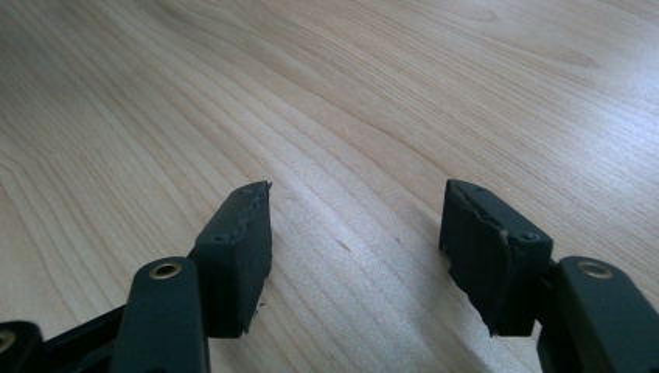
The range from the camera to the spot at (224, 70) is 15.7 cm.
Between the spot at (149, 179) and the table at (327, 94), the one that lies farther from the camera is the table at (327, 94).
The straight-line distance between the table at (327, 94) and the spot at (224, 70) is 5.0 cm.
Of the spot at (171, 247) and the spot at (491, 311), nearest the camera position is the spot at (491, 311).
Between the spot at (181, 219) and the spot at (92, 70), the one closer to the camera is the spot at (181, 219).
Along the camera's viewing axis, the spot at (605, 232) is 11.2 cm out.
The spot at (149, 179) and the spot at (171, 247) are 3.1 cm apart.
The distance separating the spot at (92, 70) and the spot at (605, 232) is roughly 22.1 cm.
